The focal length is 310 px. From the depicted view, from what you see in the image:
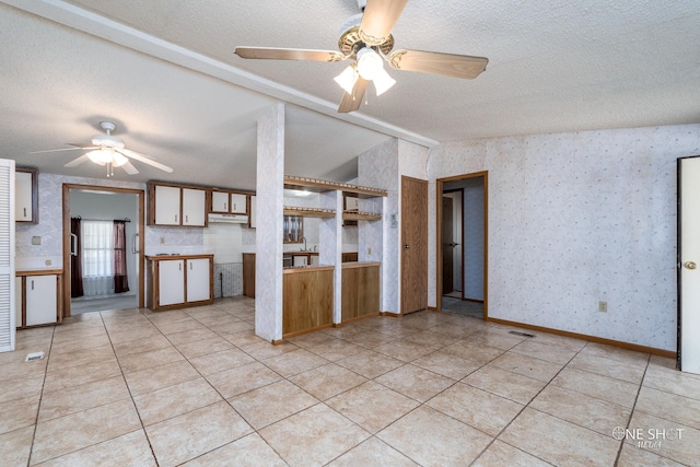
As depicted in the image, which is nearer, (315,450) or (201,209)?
(315,450)

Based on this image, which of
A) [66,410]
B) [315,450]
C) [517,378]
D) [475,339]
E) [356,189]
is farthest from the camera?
[356,189]

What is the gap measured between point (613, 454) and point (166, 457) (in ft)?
8.14

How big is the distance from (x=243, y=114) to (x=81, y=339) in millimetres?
3302

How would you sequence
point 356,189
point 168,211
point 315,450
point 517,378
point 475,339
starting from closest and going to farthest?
point 315,450, point 517,378, point 475,339, point 356,189, point 168,211

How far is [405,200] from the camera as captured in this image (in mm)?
4738

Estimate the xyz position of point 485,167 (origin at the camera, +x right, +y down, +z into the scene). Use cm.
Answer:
(198, -96, 451)

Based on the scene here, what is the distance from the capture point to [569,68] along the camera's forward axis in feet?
8.11

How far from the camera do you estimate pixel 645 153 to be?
10.9ft

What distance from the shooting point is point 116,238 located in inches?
289

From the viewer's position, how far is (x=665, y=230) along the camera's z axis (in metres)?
3.21

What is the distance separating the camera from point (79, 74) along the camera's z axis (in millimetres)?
2711

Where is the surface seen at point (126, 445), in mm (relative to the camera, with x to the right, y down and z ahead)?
(-1294, 1228, 1775)

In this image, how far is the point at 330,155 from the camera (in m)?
5.11

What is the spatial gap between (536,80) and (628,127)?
1623 mm

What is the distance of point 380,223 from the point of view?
478 centimetres

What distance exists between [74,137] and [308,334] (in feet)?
12.1

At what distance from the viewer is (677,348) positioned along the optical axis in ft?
9.32

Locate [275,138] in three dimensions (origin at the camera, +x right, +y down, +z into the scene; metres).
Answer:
(-0.84, -1.06, 3.42)

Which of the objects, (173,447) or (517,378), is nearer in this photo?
(173,447)

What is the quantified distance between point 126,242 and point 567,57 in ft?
29.3

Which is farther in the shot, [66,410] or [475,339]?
[475,339]

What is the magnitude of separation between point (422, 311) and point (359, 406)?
3031 millimetres
